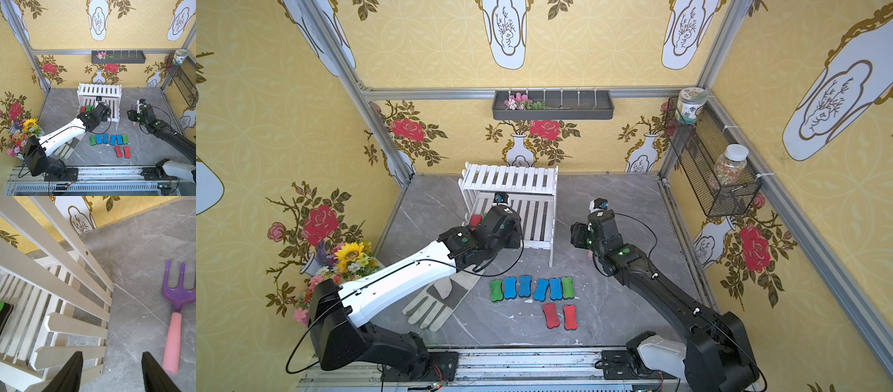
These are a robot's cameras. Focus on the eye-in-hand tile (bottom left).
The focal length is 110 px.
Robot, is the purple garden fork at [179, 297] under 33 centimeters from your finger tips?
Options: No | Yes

Yes

